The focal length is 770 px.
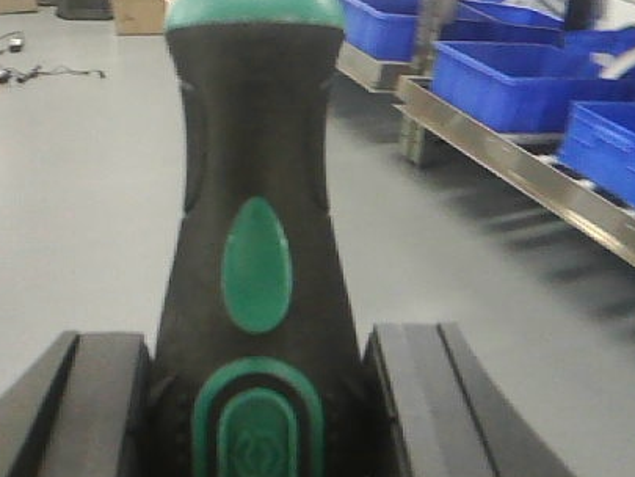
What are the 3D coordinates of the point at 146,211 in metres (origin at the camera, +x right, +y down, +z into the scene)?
(-0.513, -0.081, 2.296)

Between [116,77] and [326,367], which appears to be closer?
[326,367]

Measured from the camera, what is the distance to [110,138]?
268.9cm

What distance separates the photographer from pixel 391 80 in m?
2.499

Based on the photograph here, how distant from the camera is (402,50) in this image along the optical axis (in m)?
2.529

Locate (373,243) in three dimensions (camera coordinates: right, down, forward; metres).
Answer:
(0.162, 0.015, 2.252)

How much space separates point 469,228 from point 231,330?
7.606 ft

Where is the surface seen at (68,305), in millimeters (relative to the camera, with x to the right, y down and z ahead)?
(-617, 166, 1896)

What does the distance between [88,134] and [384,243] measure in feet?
3.836

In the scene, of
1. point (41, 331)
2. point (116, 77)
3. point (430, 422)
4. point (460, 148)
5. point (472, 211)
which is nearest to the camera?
point (430, 422)

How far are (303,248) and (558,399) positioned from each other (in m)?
1.797

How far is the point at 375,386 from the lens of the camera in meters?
0.100

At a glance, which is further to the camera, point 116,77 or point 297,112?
point 116,77

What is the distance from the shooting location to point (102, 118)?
2.827 metres

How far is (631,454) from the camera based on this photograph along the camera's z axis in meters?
1.667

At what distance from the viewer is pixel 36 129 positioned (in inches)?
106.49

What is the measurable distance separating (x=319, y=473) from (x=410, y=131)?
257.6cm

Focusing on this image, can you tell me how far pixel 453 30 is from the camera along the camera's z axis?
241.0 cm

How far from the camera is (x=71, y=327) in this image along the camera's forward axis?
1784 mm

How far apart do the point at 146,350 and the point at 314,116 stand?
0.041 meters

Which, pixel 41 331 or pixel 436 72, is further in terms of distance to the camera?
pixel 436 72

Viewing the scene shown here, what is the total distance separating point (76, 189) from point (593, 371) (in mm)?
1539

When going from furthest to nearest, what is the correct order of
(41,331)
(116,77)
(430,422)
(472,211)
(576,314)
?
(116,77) → (472,211) → (576,314) → (41,331) → (430,422)
